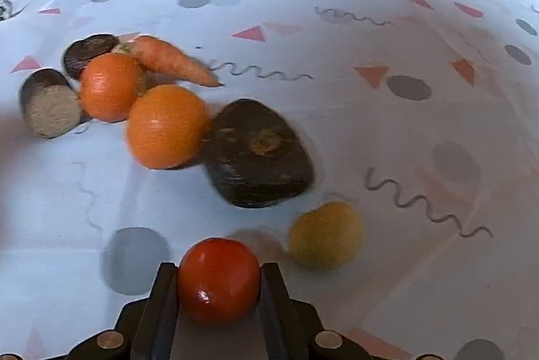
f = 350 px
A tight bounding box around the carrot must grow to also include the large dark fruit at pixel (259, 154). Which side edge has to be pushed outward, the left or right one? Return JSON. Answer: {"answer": "right"}
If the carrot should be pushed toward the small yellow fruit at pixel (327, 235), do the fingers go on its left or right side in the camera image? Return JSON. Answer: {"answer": "left"}
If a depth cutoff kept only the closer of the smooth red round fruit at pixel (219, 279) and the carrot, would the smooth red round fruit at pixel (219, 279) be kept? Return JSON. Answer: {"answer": "yes"}
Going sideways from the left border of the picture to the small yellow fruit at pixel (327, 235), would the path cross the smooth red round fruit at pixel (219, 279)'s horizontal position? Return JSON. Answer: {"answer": "yes"}
